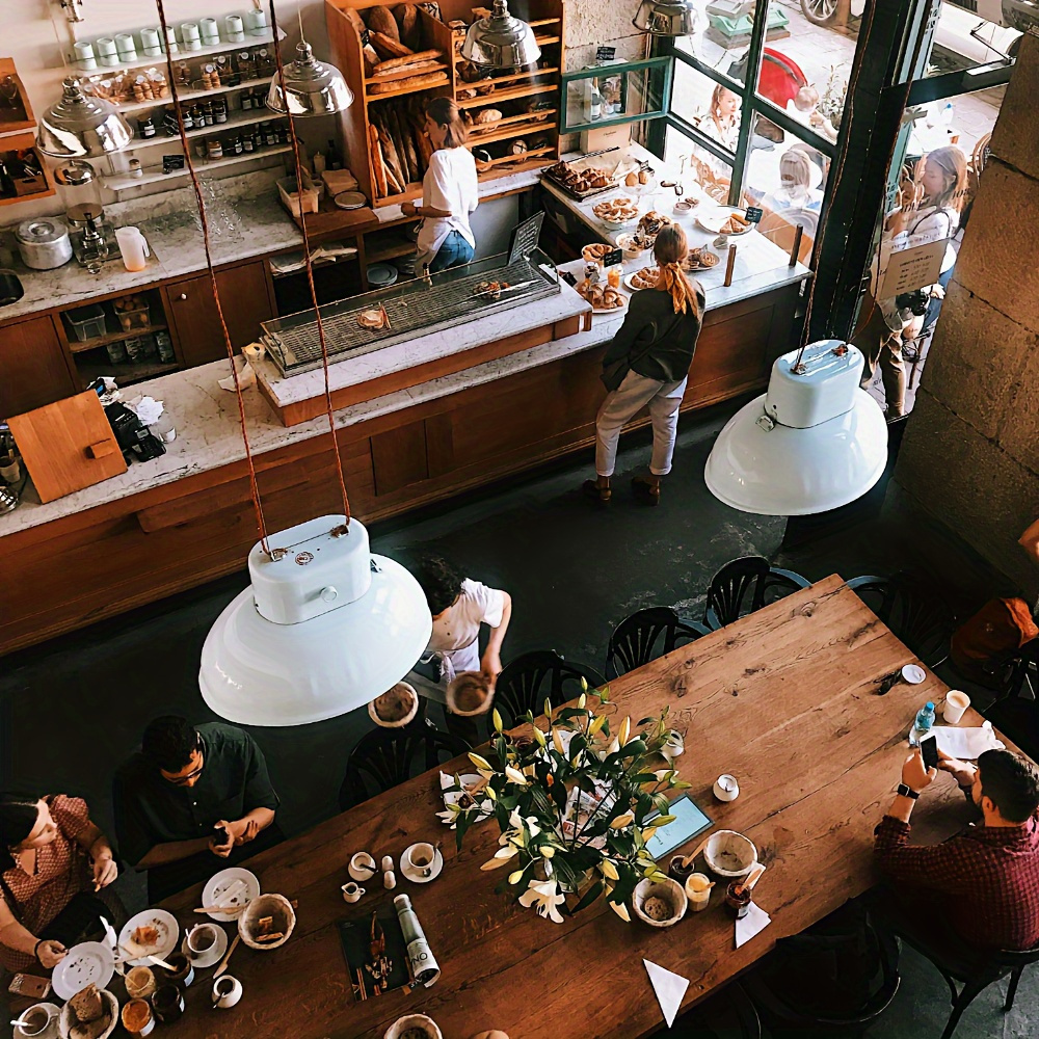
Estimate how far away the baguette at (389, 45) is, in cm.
576.6
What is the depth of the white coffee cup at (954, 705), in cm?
361.1
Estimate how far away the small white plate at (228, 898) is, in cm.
316.8
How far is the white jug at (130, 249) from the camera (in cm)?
559.0
